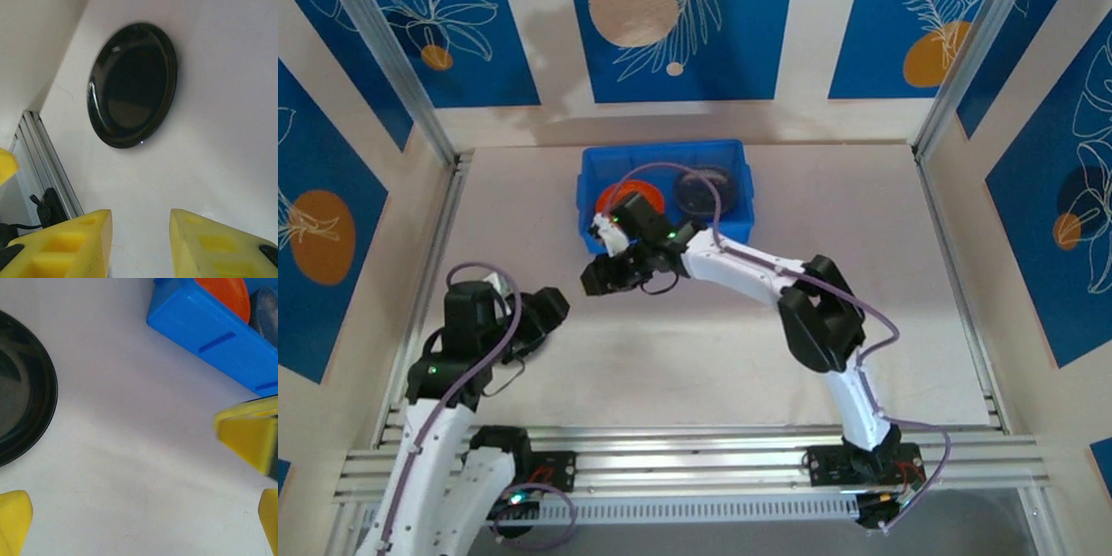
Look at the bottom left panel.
The lateral move that lines the hand up with the blue plastic bin at (227, 341) is 4 inches to the right.
Right now, the orange plate at (222, 292) is 15 inches from the gripper tips.
Moving straight along its axis, the tool tip reaches the level of the blue plastic bin at (227, 341) after 10 inches.
